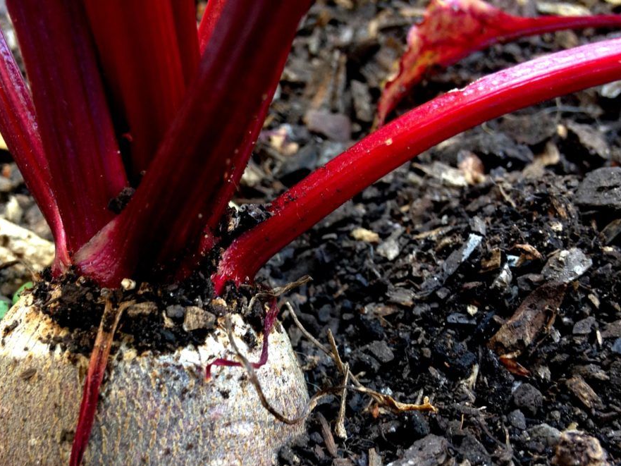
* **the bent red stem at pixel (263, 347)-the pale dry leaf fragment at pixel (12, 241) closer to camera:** bent red stem
